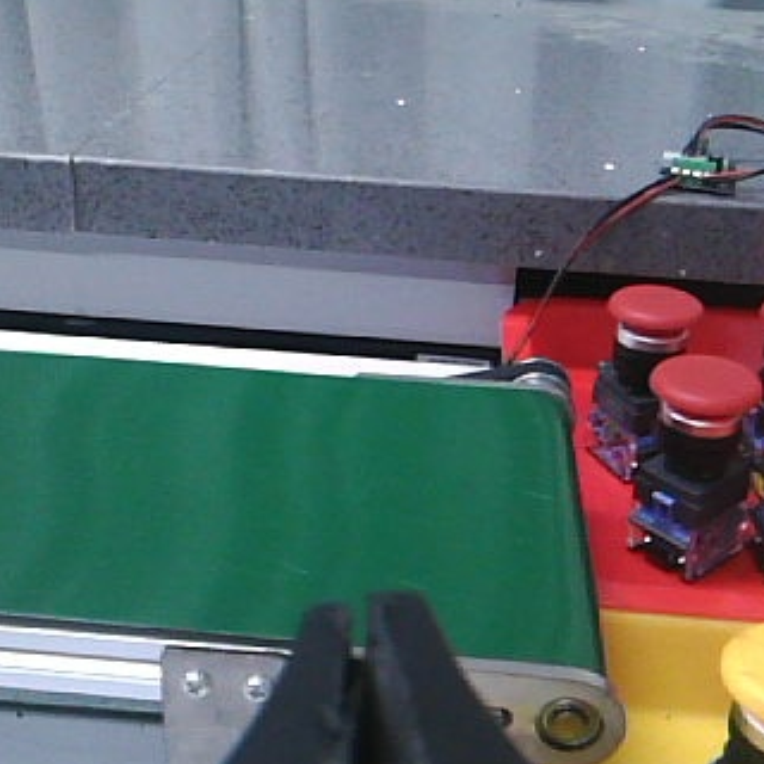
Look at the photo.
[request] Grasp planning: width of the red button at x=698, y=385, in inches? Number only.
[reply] 1.4
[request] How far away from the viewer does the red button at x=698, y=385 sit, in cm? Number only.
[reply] 40.9
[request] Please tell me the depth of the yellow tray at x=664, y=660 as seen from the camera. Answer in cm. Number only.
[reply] 37.0
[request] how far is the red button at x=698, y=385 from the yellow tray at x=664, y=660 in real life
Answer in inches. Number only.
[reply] 3.8
